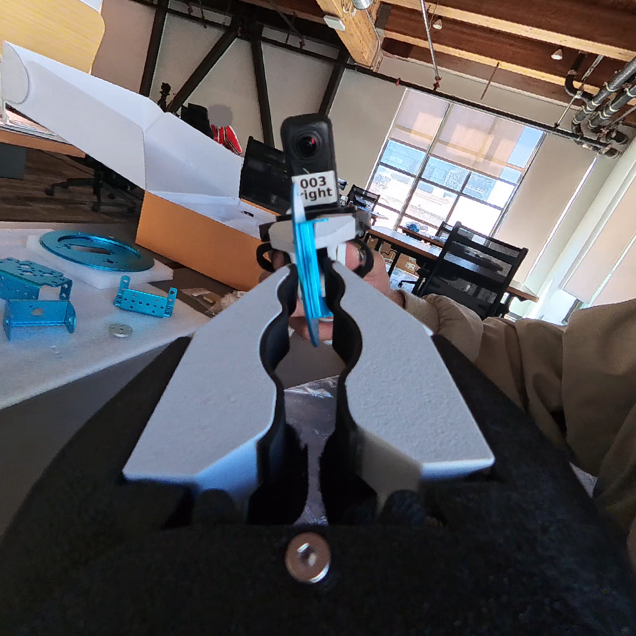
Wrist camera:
I want to know how far the open orange box at x=200, y=245 is from point x=1, y=606. Answer in m. Answer in a sentence. -> The distance is about 0.538 meters.
Which is closer: the thin blue metal plate at x=307, y=288, the open orange box at x=200, y=245? Answer in a sentence. -> The thin blue metal plate is in front.
How far into the scene is point x=1, y=606, counting from the camera (m)? Tell me briefly. -> Maybe 0.050 meters.
How far does the camera sit from point x=328, y=260 (m)? Tell me briefly. -> 0.144 meters from the camera.
distance from the thin blue metal plate at x=307, y=288 to point x=507, y=272 (m)? Tell me briefly. -> About 2.367 meters, straight-line.
Estimate how far from the lens point x=75, y=1 is. Answer in m. Answer in a sentence. -> The camera is 0.945 meters from point x=75, y=1.
What's nearer the camera in this picture, point x=171, y=209 or point x=507, y=272? Answer in a sentence. -> Point x=171, y=209 is closer.
